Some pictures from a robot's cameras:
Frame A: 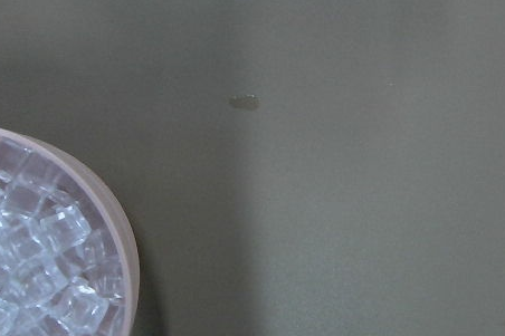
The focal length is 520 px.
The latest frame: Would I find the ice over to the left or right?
left

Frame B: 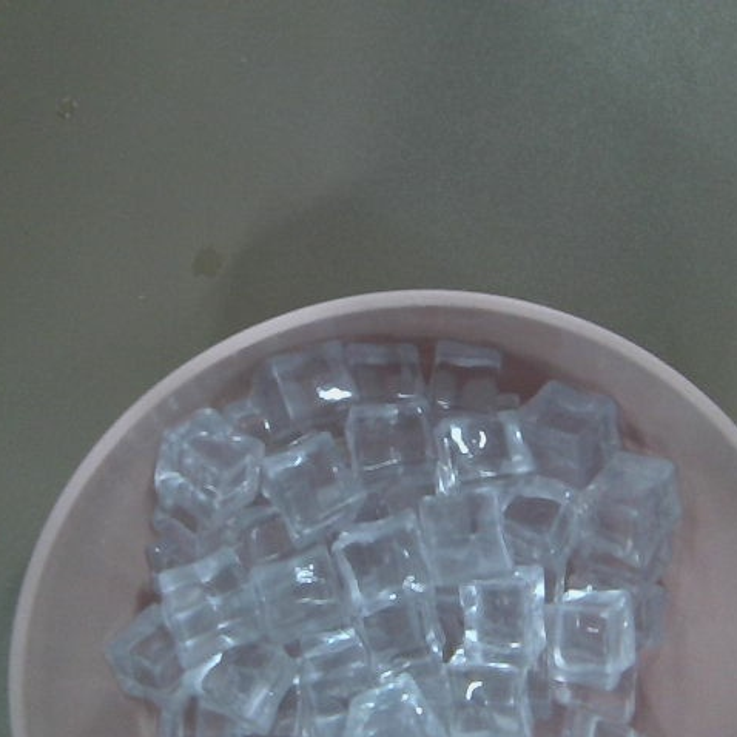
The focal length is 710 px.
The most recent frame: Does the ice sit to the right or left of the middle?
right

